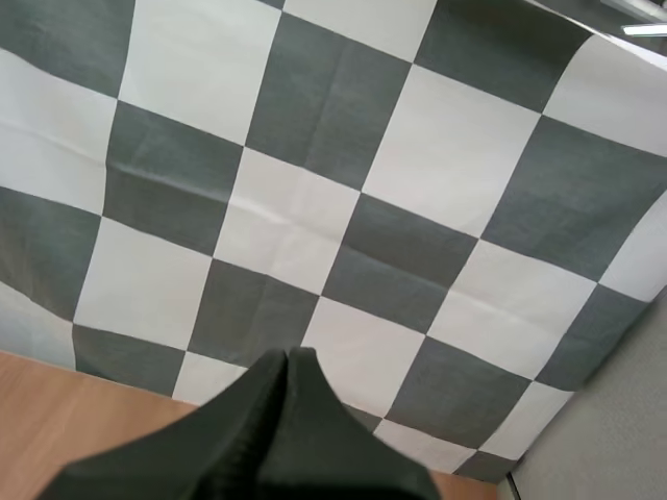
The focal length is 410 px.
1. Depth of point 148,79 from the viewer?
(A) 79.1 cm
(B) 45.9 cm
B
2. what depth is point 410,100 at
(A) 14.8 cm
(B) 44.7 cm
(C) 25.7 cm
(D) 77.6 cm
B
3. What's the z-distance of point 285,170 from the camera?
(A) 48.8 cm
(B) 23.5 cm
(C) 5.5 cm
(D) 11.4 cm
A
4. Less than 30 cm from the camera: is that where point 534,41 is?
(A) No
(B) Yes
A
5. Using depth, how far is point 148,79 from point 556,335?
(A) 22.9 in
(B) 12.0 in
A
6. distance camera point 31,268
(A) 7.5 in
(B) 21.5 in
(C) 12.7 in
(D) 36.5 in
B
